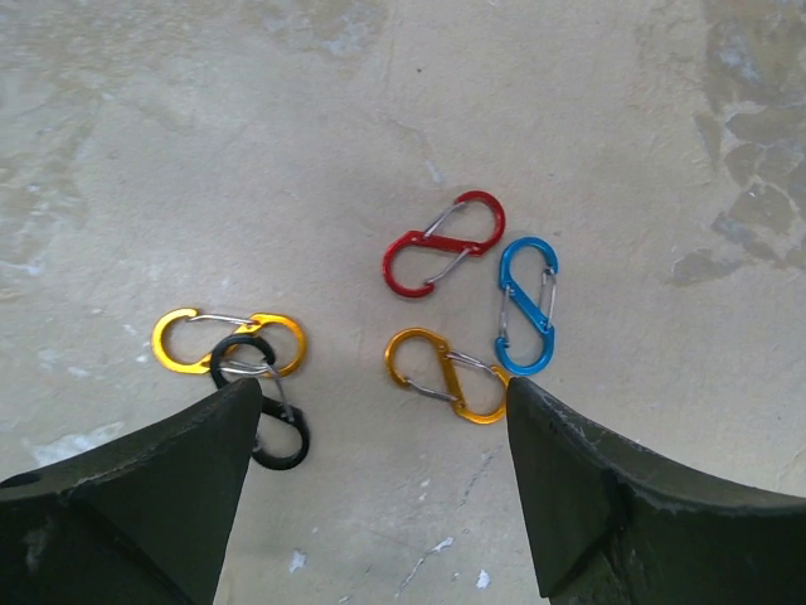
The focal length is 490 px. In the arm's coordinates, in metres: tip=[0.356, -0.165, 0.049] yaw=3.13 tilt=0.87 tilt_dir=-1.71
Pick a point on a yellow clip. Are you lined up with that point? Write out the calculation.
Yellow clip: at (446, 356)
Going straight down, the gripper lands at: (373, 377)
Gap right in the image ≈ 0.026 m
Gap up in the image ≈ 0.008 m
Image right, in the arm's axes = (cos(yaw), sin(yaw)) = (cos(3.13), sin(3.13)) = (-1.000, 0.012)
Image up, in the arm's axes = (-sin(yaw), cos(yaw)) = (-0.012, -1.000)
Move = gap right · image right + gap up · image up = 0.026 · (-1.000, 0.012) + 0.008 · (-0.012, -1.000) = (-0.026, -0.008) m
Target = tip + move = (0.356, -0.165) + (-0.026, -0.008) = (0.330, -0.173) m
Distance to move = √((-0.026)² + (-0.008)²) = 0.027 m
Lined up (within 0.02 m)? 0.027 ≥ 0.02, so no
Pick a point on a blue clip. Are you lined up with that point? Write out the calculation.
Blue clip: at (542, 320)
Going straight down, the gripper lands at: (373, 377)
Gap right in the image ≈ 0.063 m
Gap up in the image ≈ 0.022 m
Image right, in the arm's axes = (cos(yaw), sin(yaw)) = (cos(3.13), sin(3.13)) = (-1.000, 0.012)
Image up, in the arm's axes = (-sin(yaw), cos(yaw)) = (-0.012, -1.000)
Move = gap right · image right + gap up · image up = 0.063 · (-1.000, 0.012) + 0.022 · (-0.012, -1.000) = (-0.063, -0.021) m
Target = tip + move = (0.356, -0.165) + (-0.063, -0.021) = (0.293, -0.186) m
Distance to move = √((-0.063)² + (-0.021)²) = 0.066 m
Lined up (within 0.02 m)? 0.066 ≥ 0.02, so no
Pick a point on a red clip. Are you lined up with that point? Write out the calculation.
Red clip: at (466, 248)
Going straight down, the gripper lands at: (373, 377)
Gap right in the image ≈ 0.033 m
Gap up in the image ≈ 0.047 m
Image right, in the arm's axes = (cos(yaw), sin(yaw)) = (cos(3.13), sin(3.13)) = (-1.000, 0.012)
Image up, in the arm's axes = (-sin(yaw), cos(yaw)) = (-0.012, -1.000)
Move = gap right · image right + gap up · image up = 0.033 · (-1.000, 0.012) + 0.047 · (-0.012, -1.000) = (-0.034, -0.047) m
Target = tip + move = (0.356, -0.165) + (-0.034, -0.047) = (0.322, -0.212) m
Distance to move = √((-0.034)² + (-0.047)²) = 0.058 m
Lined up (within 0.02 m)? 0.058 ≥ 0.02, so no
